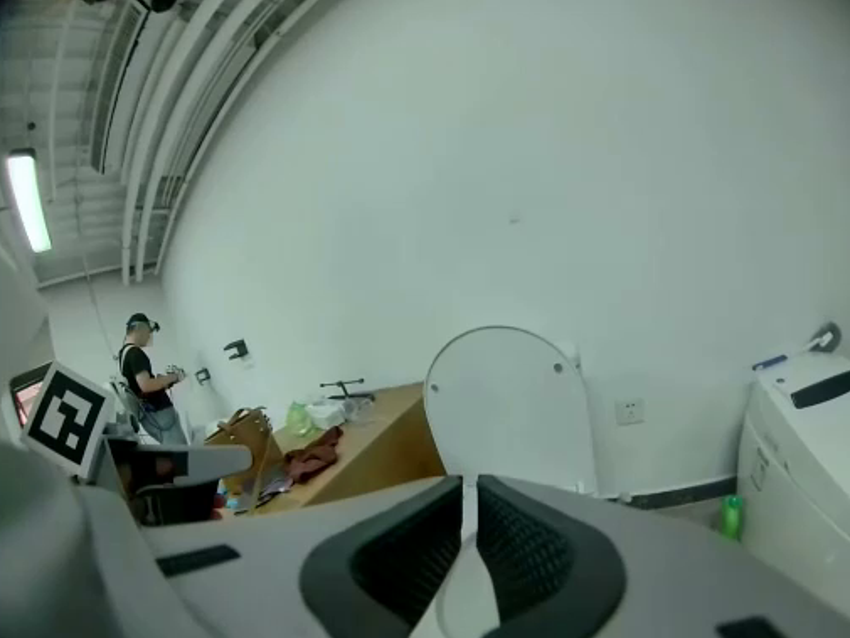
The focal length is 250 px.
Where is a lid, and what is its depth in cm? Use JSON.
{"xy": [505, 398], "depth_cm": 52.0}
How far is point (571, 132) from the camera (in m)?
0.510
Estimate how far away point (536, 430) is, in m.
0.509
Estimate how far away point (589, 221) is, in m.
0.568
